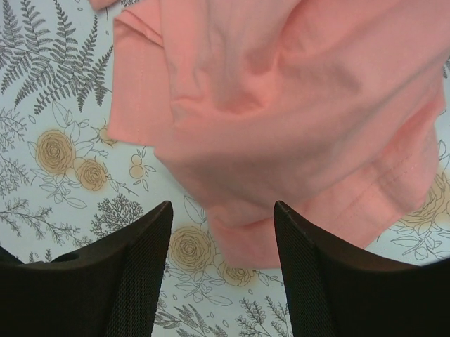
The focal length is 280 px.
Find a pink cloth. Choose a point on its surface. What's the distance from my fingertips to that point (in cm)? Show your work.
Where the fingertips would meet: at (222, 207), depth ≈ 14.9 cm
Pink cloth: at (305, 103), depth ≈ 15.5 cm
Forward = object depth - fingertip depth = 15.5 - 14.9 = 0.6 cm
Right of the fingertips ≈ 4.7 cm
Down from the fingertips ≈ -5.8 cm
Total distance = √(forward² + right² + down²) = √(0.6² + 4.7² + (-5.8)²) = 7.5 cm
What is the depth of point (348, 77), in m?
0.141
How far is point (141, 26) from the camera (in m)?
0.207
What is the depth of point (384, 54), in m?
0.141
